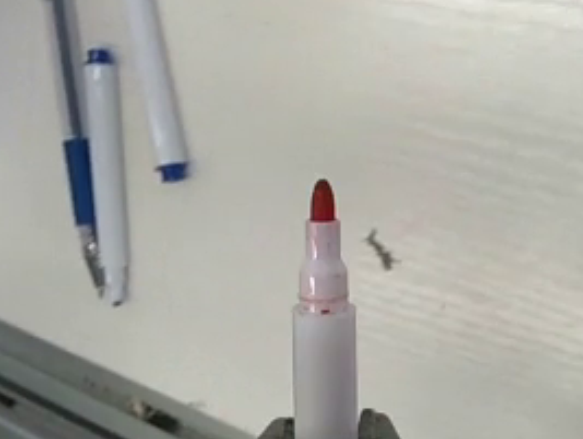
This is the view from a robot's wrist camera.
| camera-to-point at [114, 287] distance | 11.9 in |
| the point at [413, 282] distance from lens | 9.1 in |
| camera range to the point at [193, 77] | 10.8 in |
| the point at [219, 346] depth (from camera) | 11.0 in |
